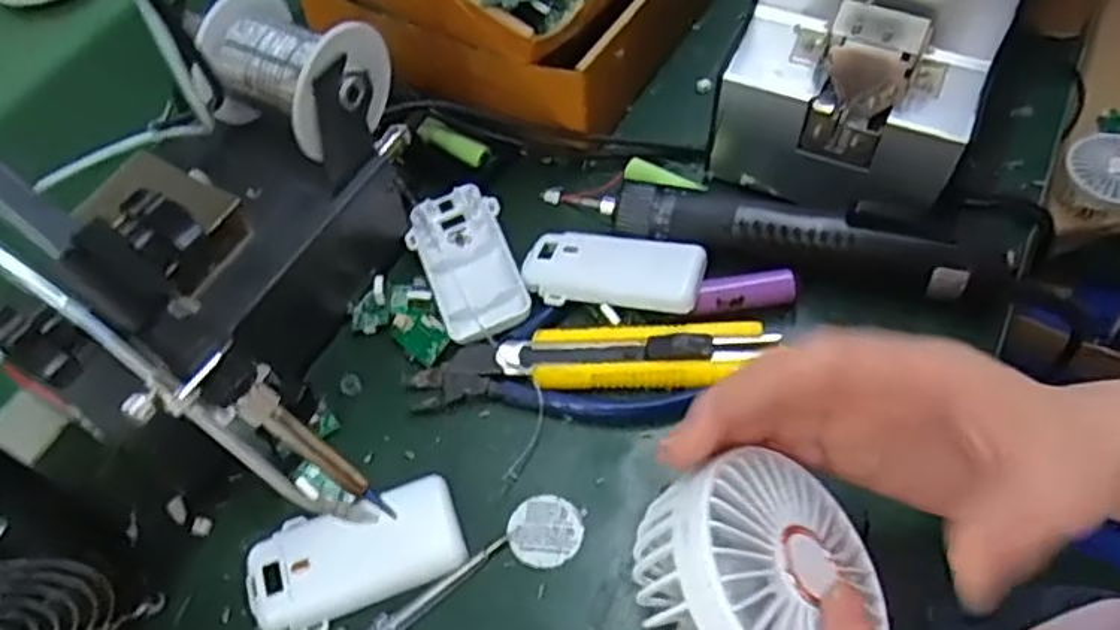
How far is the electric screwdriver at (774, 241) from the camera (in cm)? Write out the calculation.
Edges: (547, 188), (1012, 283)
Physical span across the line of sight ≈ 24.6 cm
Span in the image = √((1012 − 547)² + (283 − 188)²) = 475 px
Focal length ≈ 840 px
Distance = focal length × physical span ÷ span in the image = 840 × 24.6 ÷ 475 = 43.5 cm
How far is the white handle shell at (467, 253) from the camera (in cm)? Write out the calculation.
Edges: (442, 196), (499, 333)
Physical span across the line of sight ≈ 8.1 cm
Span in the image = √((499 − 442)² + (333 − 196)²) = 148 px
Distance = focal length × physical span ÷ span in the image = 840 × 8.1 ÷ 148 = 46.0 cm
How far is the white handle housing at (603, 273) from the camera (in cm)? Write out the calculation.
Edges: (521, 266), (703, 279)
Physical span across the line of sight ≈ 9.5 cm
Span in the image = √((703 − 521)² + (279 − 266)²) = 182 px
Distance = focal length × physical span ÷ span in the image = 840 × 9.5 ÷ 182 = 43.8 cm
